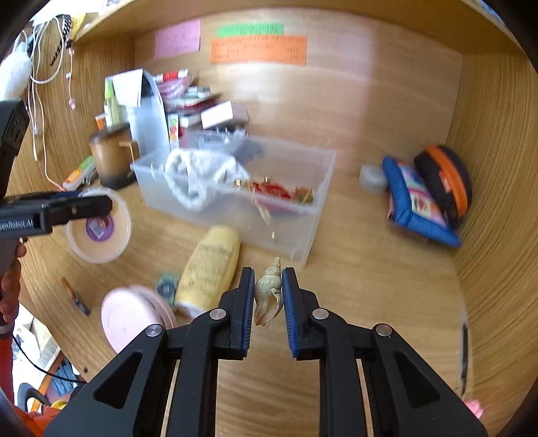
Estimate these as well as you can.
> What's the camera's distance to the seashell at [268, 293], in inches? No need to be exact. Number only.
5
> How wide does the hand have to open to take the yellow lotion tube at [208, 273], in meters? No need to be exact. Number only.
0.05
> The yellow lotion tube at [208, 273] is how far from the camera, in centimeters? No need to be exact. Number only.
18
